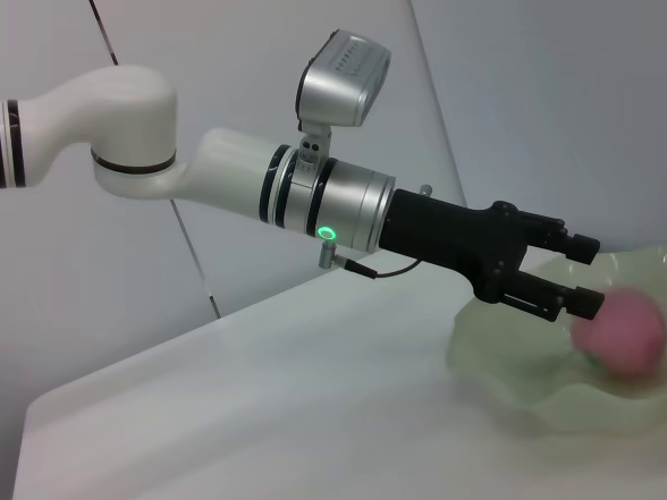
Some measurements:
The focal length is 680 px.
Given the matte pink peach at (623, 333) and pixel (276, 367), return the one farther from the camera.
Pixel (276, 367) is further.
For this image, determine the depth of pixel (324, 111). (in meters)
Roughly 0.417 meters from the viewpoint.
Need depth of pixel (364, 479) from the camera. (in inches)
18.8 inches.
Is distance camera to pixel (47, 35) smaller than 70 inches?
Yes.
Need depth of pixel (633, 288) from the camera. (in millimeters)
It's about 548 millimeters away.
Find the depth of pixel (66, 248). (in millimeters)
About 816 millimeters.
